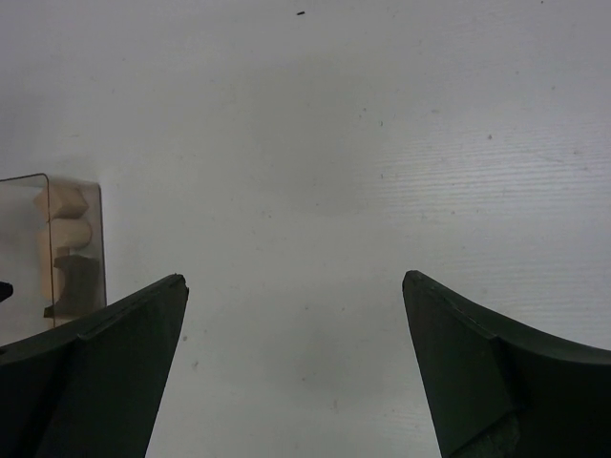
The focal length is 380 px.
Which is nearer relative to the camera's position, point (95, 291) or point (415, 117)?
point (415, 117)

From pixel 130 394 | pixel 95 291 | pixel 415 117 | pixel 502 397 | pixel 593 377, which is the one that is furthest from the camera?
pixel 95 291

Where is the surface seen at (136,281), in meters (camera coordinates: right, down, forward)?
(-0.174, 0.051, 0.383)

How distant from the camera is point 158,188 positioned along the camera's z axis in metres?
0.378

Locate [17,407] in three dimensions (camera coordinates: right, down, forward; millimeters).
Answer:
(-49, 30, 64)

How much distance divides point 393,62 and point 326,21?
73 mm

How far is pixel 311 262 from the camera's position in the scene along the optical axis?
332mm

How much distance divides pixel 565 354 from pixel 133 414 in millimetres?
106

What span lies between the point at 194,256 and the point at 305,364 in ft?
0.478

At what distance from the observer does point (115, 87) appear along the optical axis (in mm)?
396

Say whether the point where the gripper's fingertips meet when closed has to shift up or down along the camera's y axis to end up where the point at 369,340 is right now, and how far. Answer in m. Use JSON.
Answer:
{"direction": "down", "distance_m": 0.072}

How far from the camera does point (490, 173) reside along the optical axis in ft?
0.959

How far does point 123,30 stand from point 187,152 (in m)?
0.157

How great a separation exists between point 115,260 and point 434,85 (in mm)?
350

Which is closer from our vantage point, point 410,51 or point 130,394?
point 130,394

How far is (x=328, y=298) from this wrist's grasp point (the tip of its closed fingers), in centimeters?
18.3

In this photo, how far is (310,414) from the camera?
0.329 m

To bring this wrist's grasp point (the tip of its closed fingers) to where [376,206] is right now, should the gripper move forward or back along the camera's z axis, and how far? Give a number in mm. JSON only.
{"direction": "forward", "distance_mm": 167}

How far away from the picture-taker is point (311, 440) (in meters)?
0.329

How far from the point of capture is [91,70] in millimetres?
405

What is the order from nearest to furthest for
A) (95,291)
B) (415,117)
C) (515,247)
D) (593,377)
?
(593,377)
(515,247)
(415,117)
(95,291)

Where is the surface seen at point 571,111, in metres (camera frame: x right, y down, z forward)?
(0.196, -0.090, 0.277)

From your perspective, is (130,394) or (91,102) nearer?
(130,394)

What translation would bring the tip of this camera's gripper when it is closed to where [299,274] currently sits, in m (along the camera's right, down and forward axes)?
(-0.002, 0.018, 0.186)

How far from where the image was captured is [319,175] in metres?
0.331

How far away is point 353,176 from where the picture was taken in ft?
1.059

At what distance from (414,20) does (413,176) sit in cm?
13.0
